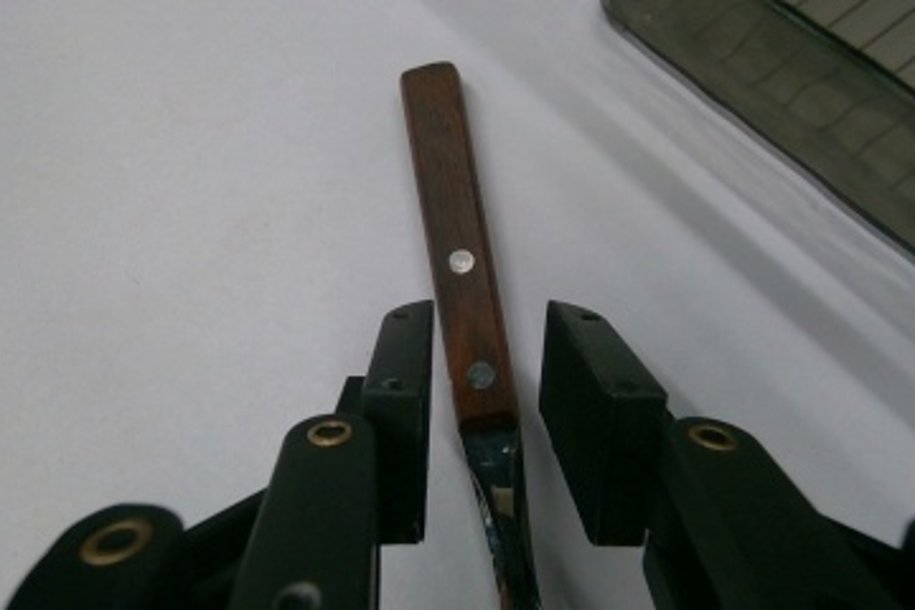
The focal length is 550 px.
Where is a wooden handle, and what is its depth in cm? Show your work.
Position in the image: (456, 224)
Endpoints: (431, 252), (486, 242)
Size in pixels = √((486 − 431)² + (252 − 242)²) = 56 px
True size ≈ 1.1 cm
Distance = focal length × true size ÷ size in pixels = 550 × 1.1 ÷ 56 = 10.8 cm
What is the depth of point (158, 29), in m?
0.18
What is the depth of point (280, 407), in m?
0.13
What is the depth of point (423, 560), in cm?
11.2
